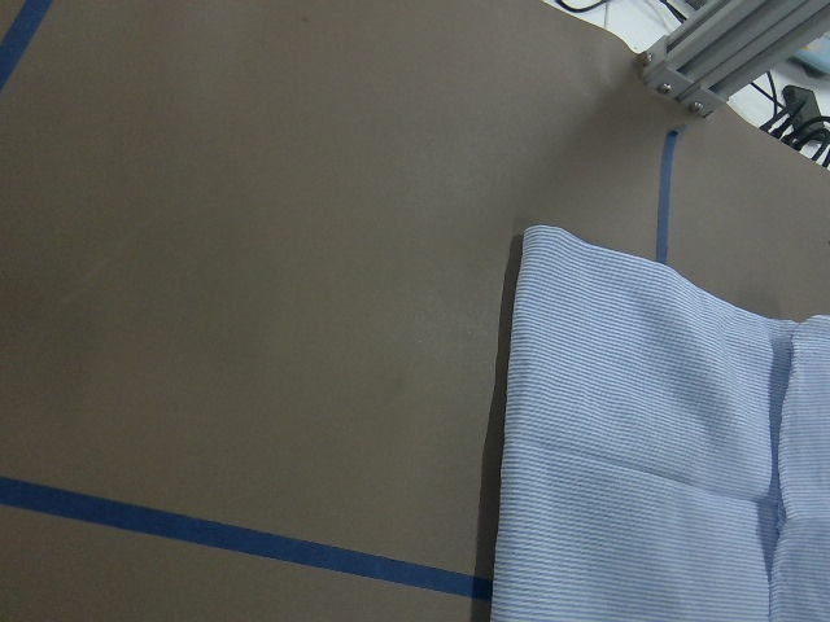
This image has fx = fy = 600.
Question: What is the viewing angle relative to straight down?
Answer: 29 deg

